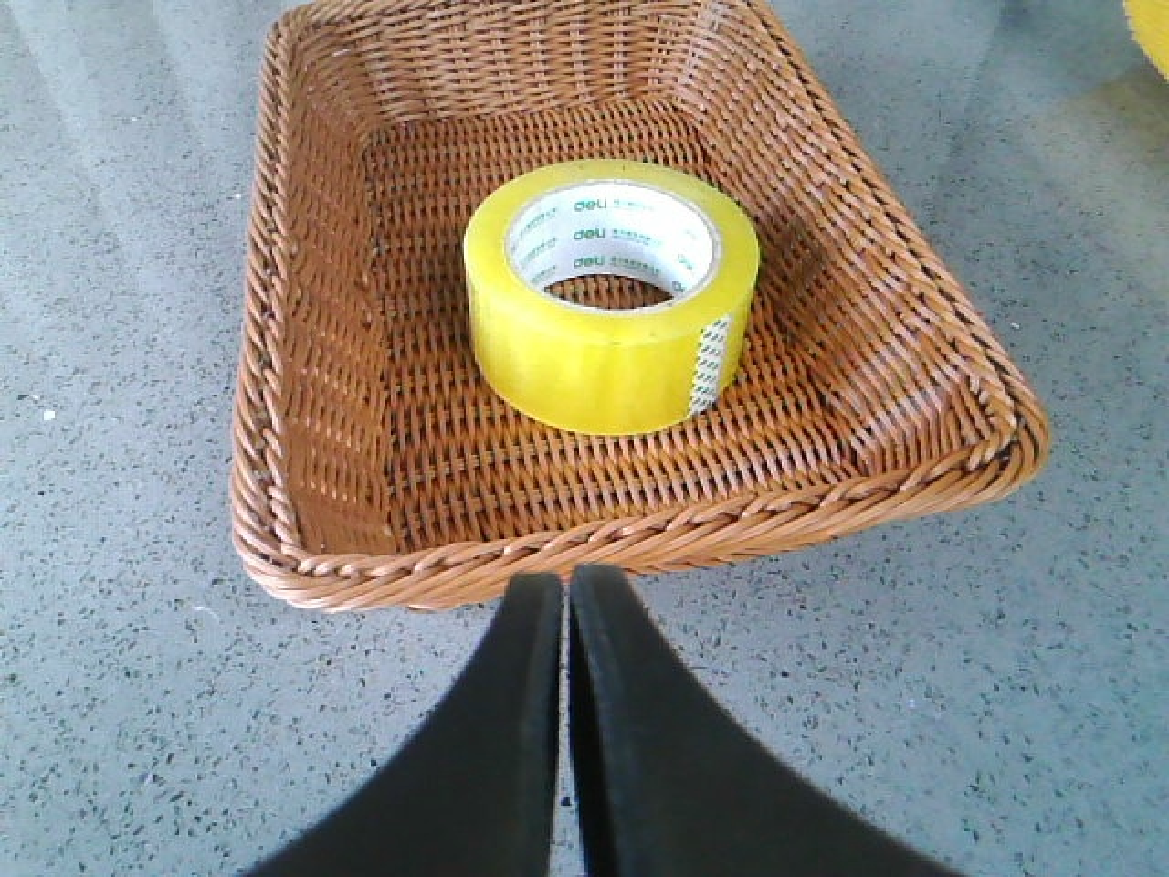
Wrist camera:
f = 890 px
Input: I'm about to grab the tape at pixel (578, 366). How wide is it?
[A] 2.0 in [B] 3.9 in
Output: B
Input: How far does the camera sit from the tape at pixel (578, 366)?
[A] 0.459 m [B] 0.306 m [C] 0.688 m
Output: B
